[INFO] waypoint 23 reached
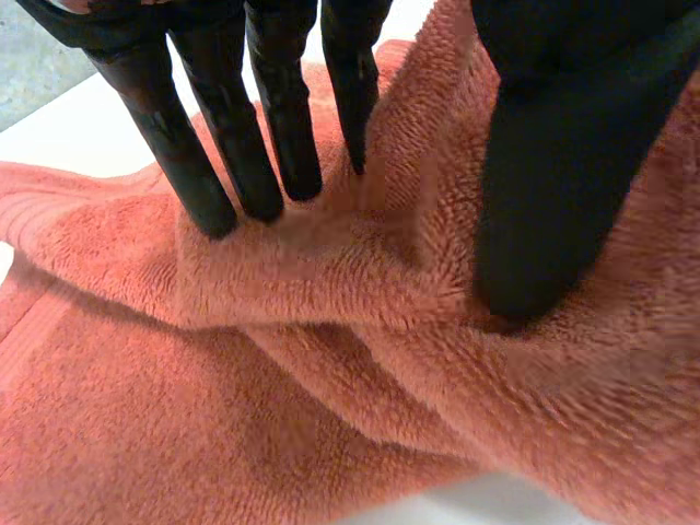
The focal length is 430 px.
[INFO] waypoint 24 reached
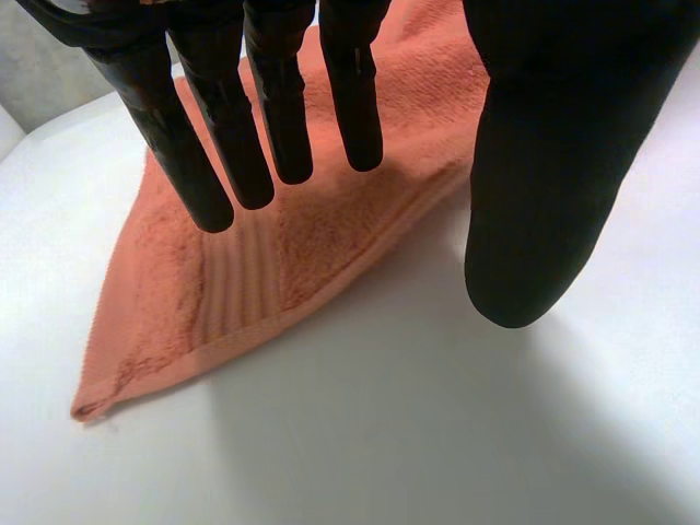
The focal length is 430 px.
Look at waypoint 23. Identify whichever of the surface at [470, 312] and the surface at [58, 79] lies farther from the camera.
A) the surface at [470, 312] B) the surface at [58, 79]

B

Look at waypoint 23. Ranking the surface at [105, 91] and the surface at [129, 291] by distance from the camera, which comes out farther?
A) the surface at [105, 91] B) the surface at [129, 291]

A

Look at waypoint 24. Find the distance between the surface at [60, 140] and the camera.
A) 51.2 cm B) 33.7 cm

A

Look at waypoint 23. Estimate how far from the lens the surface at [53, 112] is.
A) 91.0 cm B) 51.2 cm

B

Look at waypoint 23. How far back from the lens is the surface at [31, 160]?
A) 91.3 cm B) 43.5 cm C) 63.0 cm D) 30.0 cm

B

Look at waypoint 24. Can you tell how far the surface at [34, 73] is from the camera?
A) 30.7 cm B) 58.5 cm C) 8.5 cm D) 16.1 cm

B

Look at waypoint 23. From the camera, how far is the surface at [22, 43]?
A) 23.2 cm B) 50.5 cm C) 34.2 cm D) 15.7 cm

B

